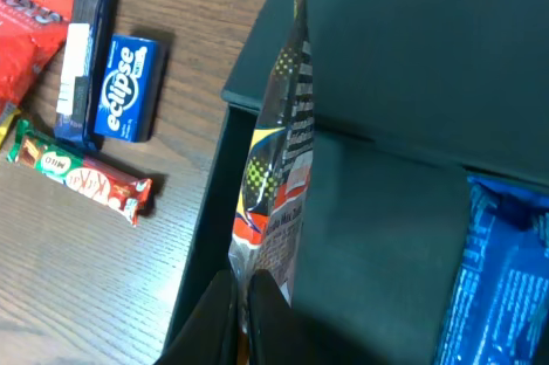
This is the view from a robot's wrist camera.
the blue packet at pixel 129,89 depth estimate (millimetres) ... 281
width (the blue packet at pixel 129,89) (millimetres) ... 41
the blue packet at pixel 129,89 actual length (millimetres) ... 75
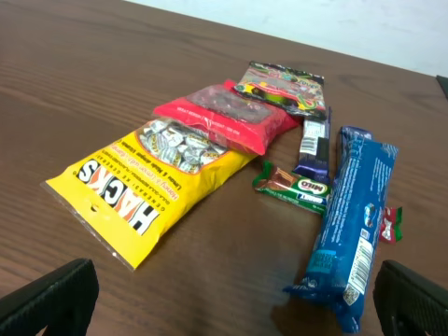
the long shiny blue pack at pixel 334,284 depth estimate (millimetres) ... 200
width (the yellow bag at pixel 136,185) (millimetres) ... 122
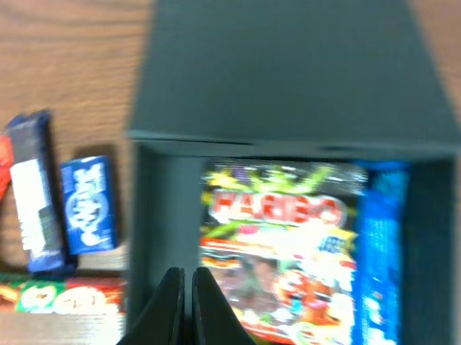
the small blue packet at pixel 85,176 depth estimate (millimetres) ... 254
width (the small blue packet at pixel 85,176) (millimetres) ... 40
